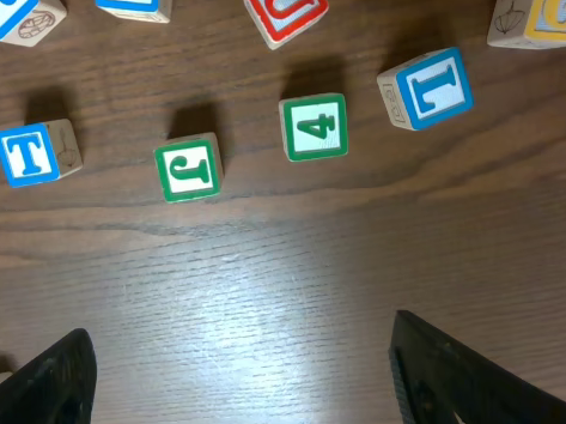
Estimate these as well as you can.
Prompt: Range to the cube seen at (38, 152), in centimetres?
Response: 20.2 centimetres.

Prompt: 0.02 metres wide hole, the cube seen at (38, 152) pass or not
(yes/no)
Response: No.

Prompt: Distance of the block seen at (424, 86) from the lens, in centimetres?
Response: 18.2 centimetres.

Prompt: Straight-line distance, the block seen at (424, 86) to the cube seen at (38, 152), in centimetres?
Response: 19.4 centimetres.

